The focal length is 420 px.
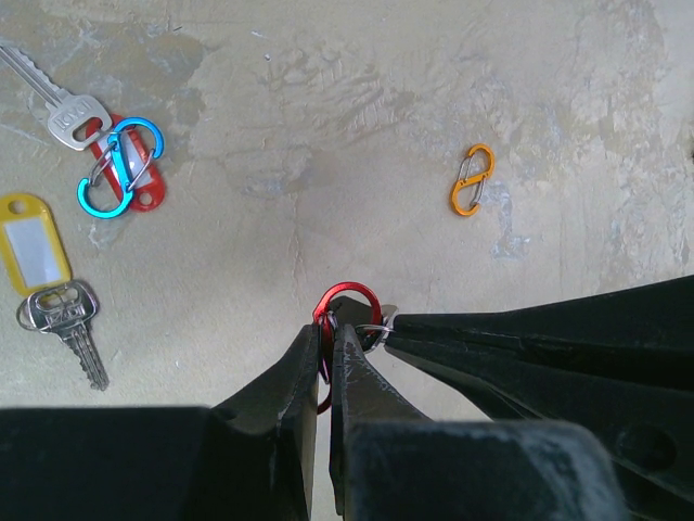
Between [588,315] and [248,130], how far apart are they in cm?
19.1

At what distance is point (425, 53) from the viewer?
0.272m

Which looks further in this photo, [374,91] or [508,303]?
[508,303]

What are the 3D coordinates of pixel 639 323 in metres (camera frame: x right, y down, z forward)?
(0.061, 0.013, 0.088)

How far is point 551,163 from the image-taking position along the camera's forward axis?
0.315 metres

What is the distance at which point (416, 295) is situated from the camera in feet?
0.880

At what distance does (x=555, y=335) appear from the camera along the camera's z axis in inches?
3.94

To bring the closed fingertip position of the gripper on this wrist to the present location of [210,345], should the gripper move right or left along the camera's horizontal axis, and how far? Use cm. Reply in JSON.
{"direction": "left", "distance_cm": 6.6}

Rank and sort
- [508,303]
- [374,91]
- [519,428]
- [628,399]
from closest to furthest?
[519,428] < [628,399] < [374,91] < [508,303]

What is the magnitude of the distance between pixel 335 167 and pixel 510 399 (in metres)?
0.176

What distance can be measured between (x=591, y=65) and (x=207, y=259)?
329 mm

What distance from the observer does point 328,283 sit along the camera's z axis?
245 millimetres

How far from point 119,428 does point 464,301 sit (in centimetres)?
26.9

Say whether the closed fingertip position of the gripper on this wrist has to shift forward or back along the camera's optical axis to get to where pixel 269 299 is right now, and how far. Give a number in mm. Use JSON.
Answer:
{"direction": "forward", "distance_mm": 83}

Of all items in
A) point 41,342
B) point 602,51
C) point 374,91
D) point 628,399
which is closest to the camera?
point 628,399

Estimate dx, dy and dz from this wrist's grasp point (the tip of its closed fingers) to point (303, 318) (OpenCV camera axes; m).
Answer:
(-0.020, 0.006, 0.091)

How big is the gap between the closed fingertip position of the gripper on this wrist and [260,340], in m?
0.093

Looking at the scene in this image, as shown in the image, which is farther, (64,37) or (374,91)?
(374,91)

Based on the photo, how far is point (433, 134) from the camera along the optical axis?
274 mm

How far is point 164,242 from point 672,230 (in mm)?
414

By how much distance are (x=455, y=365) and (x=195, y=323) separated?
149mm

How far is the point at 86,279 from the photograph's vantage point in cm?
19.7

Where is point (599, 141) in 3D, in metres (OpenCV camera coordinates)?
(0.198, -0.098, 0.335)

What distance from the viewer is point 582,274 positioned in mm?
327

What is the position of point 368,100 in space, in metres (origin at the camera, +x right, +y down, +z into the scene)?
(0.009, -0.099, 0.256)

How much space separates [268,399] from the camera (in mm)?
80
